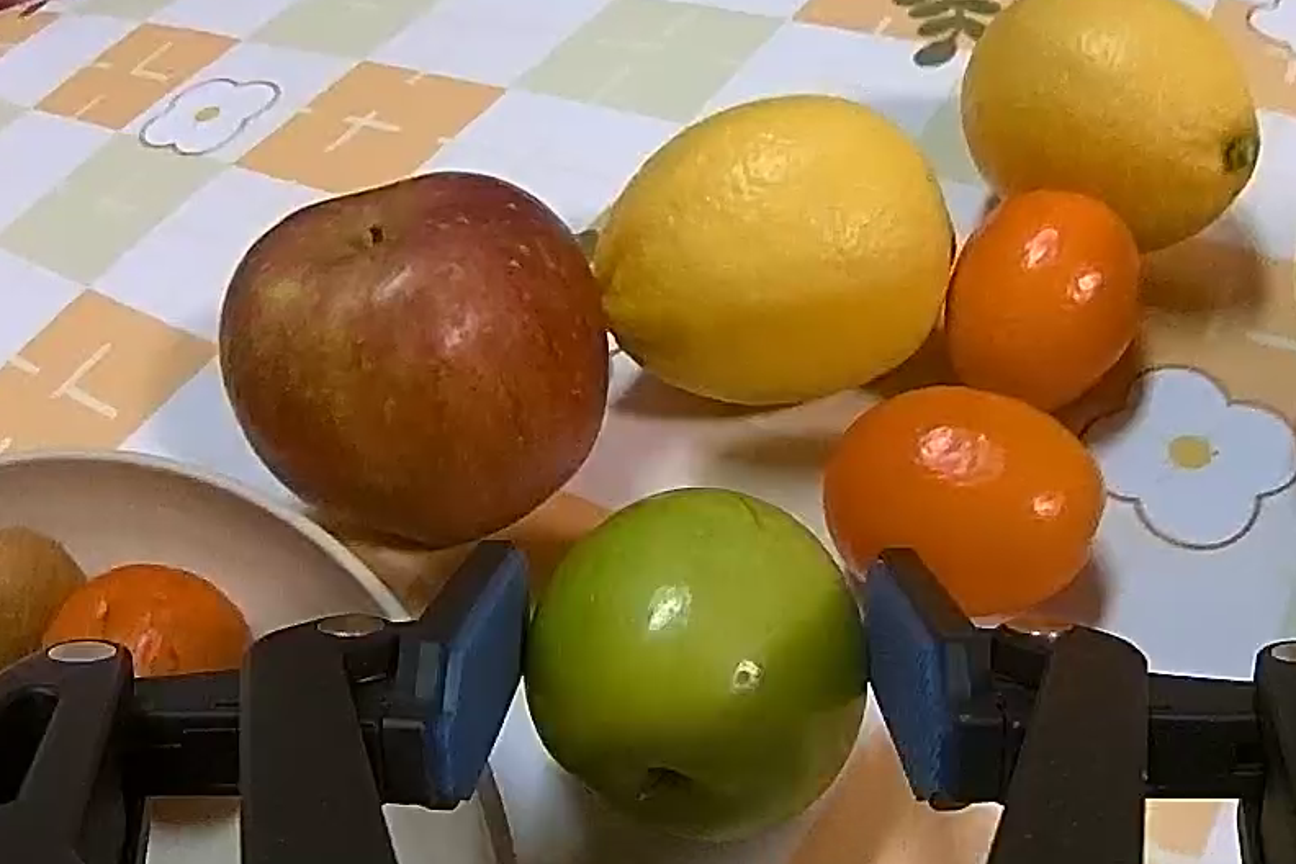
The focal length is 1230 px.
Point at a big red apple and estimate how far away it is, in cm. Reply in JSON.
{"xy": [418, 354], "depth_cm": 18.4}
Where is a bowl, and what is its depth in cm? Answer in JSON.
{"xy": [118, 509], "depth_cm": 19.9}
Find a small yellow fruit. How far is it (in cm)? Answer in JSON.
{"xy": [1108, 89], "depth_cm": 22.0}
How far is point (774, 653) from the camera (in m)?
0.137
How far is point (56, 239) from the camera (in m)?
0.309
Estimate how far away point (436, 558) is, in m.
0.212
